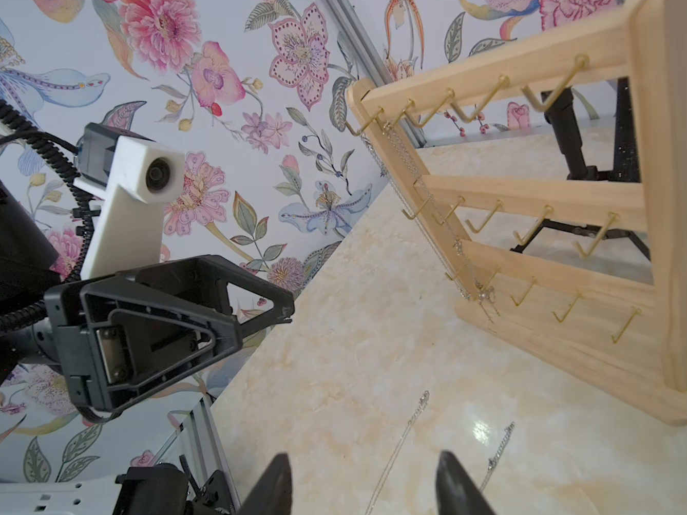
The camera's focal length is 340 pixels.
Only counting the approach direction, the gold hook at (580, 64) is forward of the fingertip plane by 4.2 in.
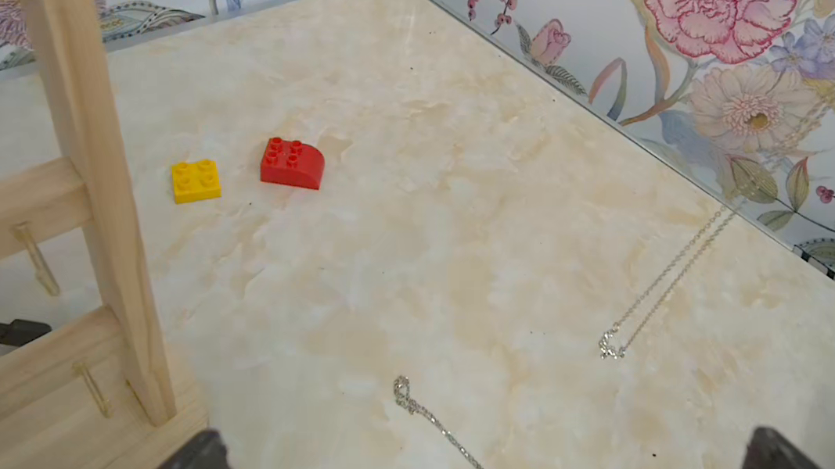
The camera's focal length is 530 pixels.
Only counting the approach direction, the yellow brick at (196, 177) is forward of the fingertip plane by 12.0 in.
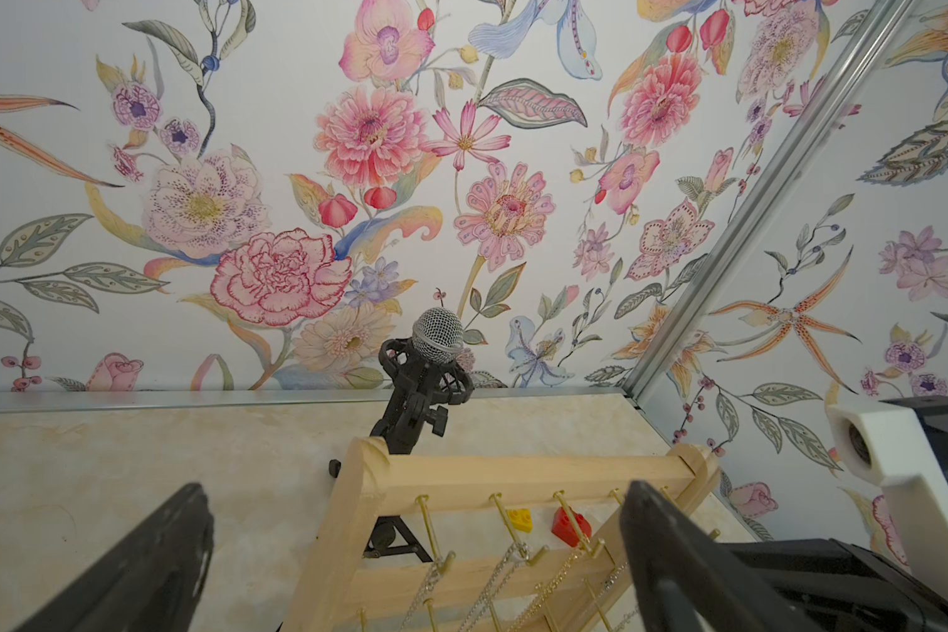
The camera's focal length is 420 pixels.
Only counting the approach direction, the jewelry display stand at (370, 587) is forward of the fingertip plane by 2.7 in.
